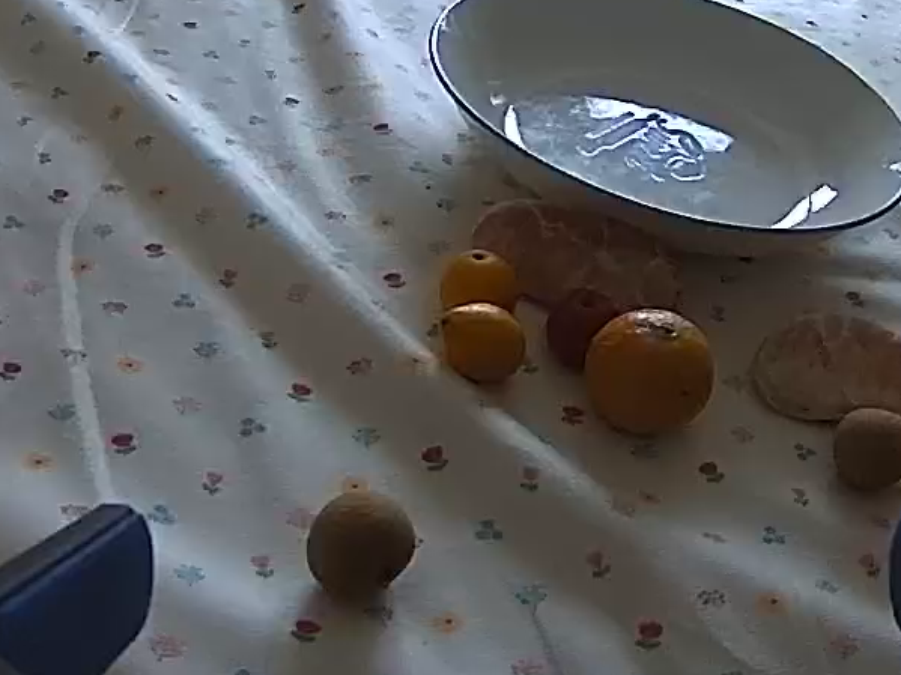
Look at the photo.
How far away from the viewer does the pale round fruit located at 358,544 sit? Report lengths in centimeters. Approx. 26.9cm
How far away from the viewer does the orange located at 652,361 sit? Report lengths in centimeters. Approx. 33.2cm
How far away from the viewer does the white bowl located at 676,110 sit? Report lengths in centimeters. Approx. 51.6cm
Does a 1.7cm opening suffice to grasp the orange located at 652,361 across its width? No
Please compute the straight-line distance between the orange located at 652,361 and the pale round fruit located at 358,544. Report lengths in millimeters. Approx. 109mm
